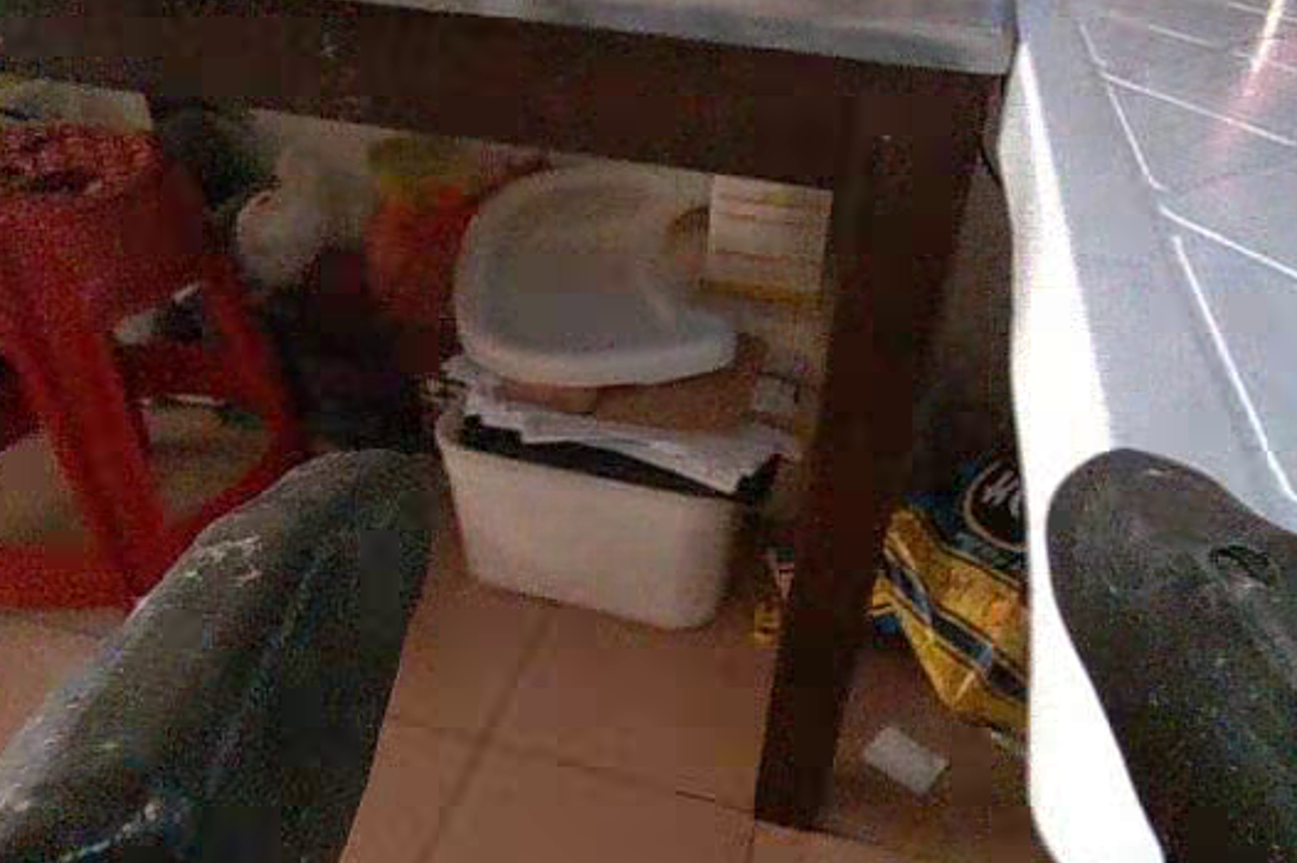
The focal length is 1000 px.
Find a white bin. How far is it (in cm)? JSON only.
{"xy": [634, 551], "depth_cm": 99.5}
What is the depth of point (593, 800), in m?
0.911
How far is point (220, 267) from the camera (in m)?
0.988
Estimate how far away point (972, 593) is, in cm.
85.4
